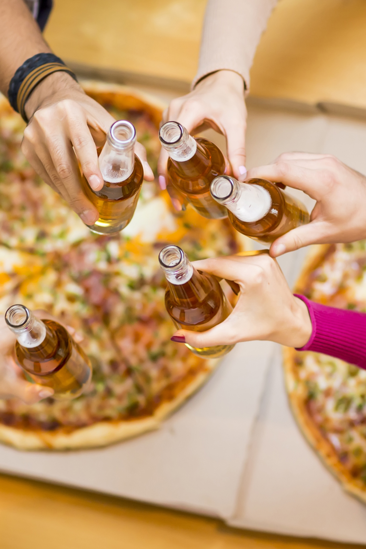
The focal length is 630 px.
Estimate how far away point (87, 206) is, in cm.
63.1
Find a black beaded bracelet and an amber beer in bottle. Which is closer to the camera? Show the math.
Black beaded bracelet: at (33, 78), depth ≈ 70.6 cm
Amber beer in bottle: at (116, 180), depth ≈ 59.4 cm
Comparison: 59.4 < 70.6
Closer: amber beer in bottle
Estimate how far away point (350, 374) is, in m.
0.902
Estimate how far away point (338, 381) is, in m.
0.903
